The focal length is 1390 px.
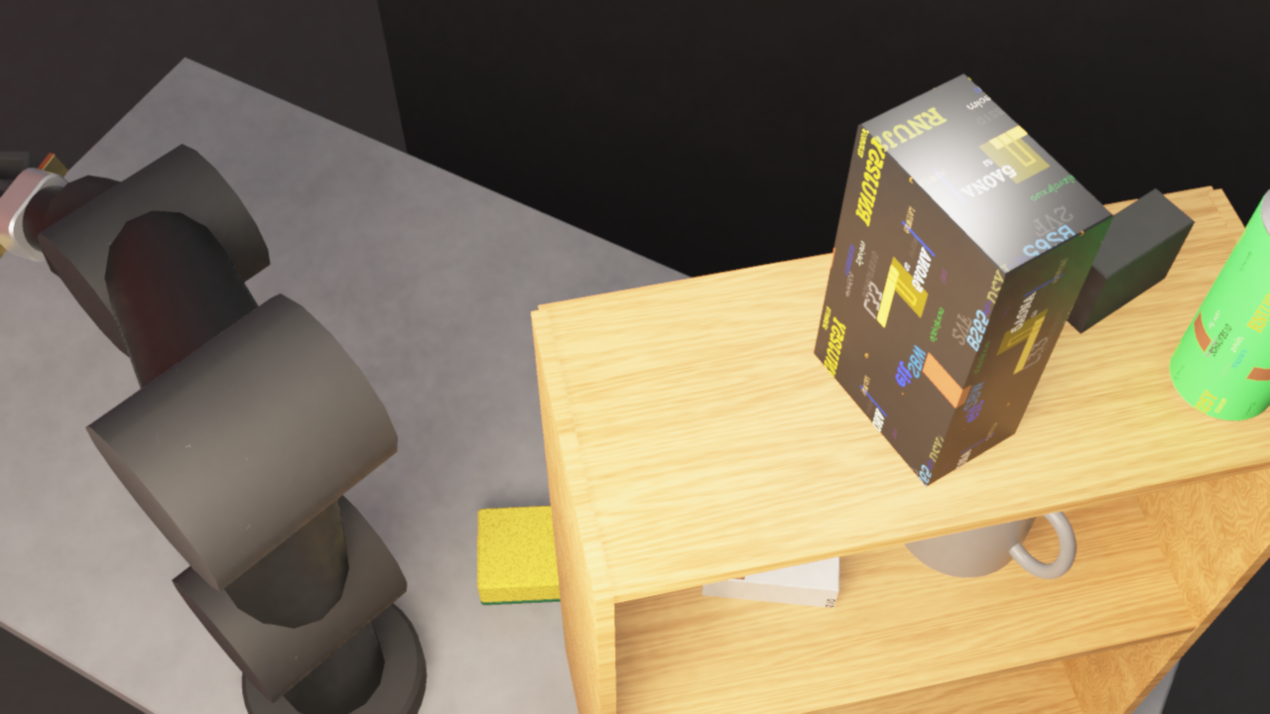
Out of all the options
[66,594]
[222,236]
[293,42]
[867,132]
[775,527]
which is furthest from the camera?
[293,42]

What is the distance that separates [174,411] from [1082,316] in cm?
46.4

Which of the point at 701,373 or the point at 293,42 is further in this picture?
the point at 293,42

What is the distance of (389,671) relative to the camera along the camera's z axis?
3.570ft

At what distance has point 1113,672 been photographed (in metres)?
1.027

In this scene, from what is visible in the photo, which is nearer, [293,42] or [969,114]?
[969,114]

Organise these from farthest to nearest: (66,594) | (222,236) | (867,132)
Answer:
(66,594) > (222,236) > (867,132)

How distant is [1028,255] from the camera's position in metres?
0.543

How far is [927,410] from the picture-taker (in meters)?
0.644

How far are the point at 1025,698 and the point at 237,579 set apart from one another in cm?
63.0

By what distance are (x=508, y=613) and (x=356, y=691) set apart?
6.06 inches

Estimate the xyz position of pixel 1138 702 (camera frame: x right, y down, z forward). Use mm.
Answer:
(366, 251, 1009)

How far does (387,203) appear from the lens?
139.8 centimetres

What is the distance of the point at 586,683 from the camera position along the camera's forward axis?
87.7 cm

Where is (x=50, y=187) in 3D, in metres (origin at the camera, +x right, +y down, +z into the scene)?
(-0.433, -0.125, 1.028)

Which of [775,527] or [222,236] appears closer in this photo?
[775,527]

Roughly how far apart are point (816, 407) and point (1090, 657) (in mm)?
484

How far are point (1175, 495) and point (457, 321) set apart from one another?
681 millimetres

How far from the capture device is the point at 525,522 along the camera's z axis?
45.66 inches

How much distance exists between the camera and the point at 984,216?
554 millimetres

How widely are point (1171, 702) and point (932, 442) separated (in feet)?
4.894

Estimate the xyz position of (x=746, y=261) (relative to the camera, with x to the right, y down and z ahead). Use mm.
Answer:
(150, -128, 1861)

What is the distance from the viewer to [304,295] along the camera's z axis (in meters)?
1.334
